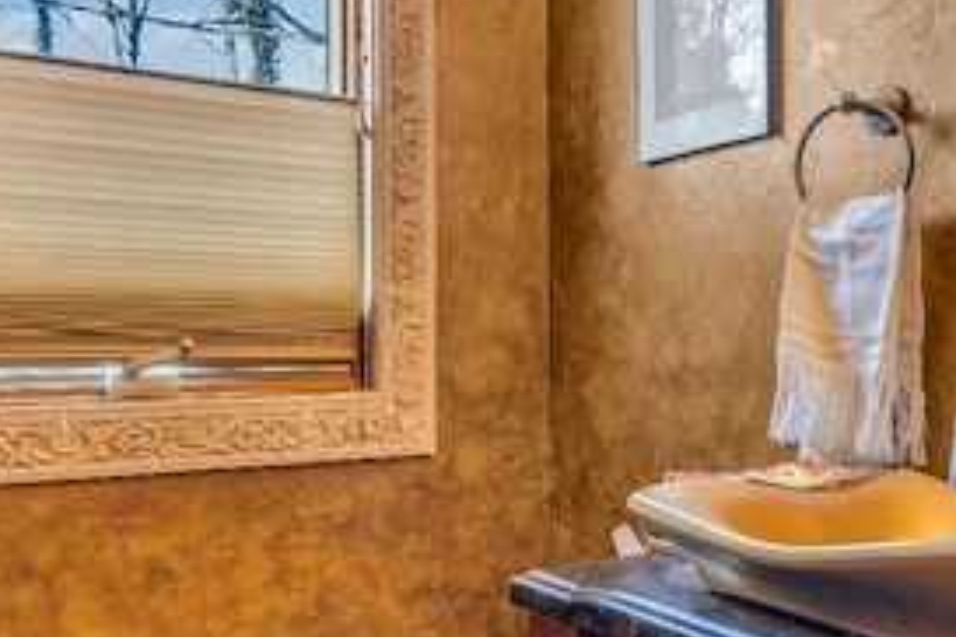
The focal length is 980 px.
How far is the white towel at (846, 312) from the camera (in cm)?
121.5
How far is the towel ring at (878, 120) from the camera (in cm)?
123.3
